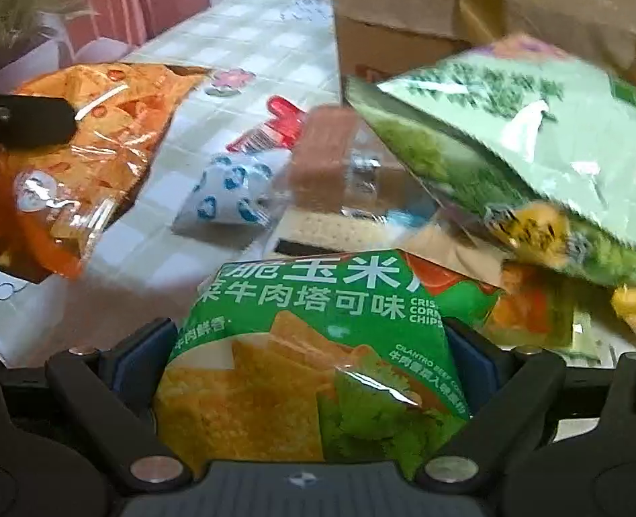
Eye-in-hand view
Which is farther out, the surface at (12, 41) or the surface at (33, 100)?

The surface at (12, 41)

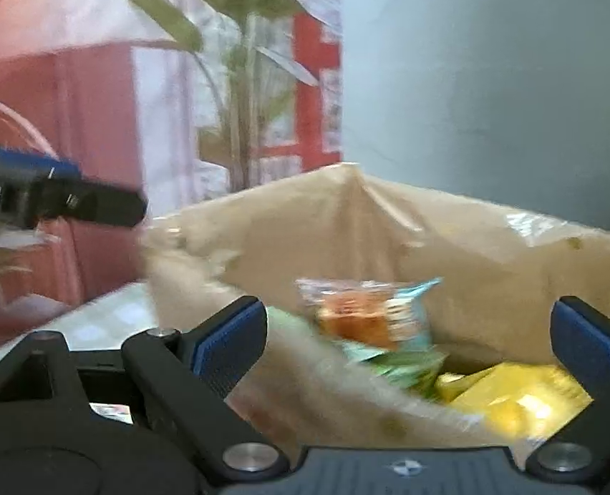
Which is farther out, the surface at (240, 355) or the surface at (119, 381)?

The surface at (240, 355)

